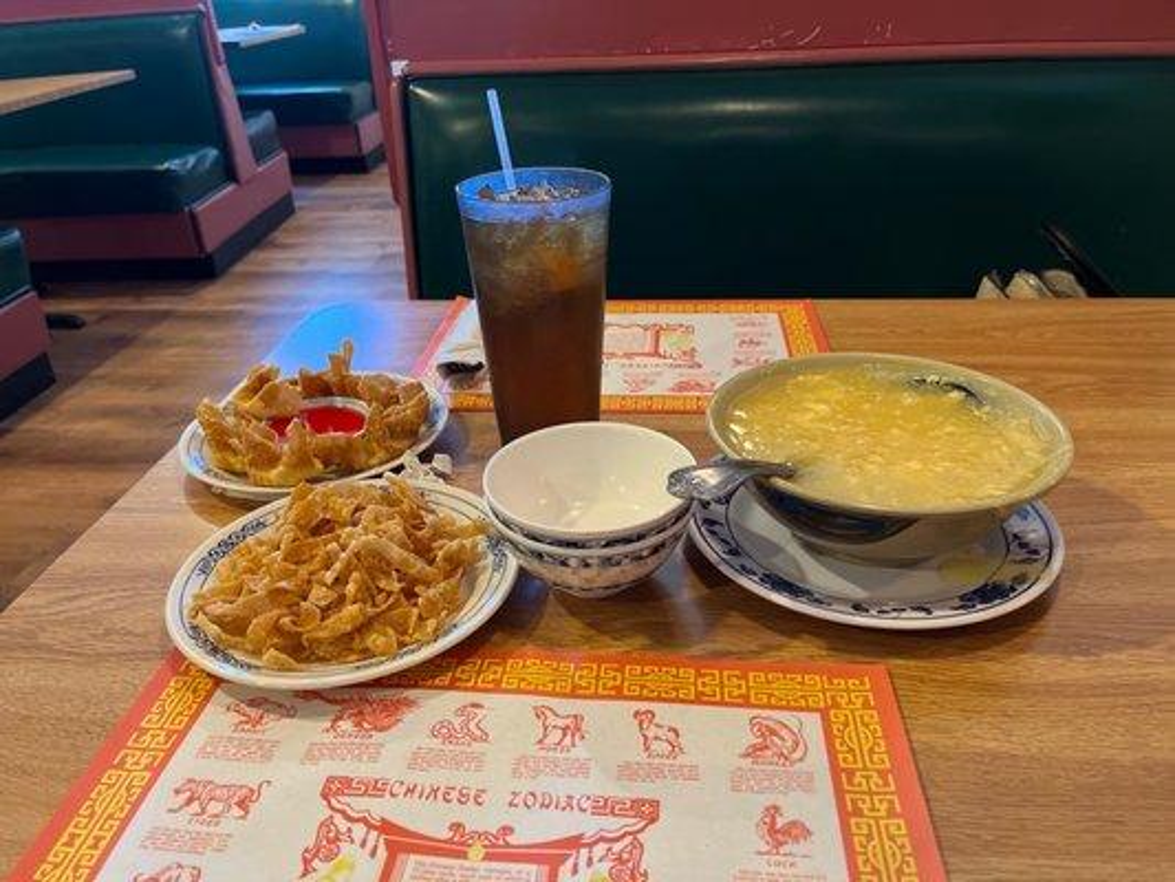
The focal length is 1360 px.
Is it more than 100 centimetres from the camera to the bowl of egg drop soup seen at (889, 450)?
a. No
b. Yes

a

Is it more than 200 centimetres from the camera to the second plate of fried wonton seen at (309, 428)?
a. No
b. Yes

a

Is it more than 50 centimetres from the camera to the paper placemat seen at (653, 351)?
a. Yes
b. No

a

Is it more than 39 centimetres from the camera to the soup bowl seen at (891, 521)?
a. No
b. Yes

b

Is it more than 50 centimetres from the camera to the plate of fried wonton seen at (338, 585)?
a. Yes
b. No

a

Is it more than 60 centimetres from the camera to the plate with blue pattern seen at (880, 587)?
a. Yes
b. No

a

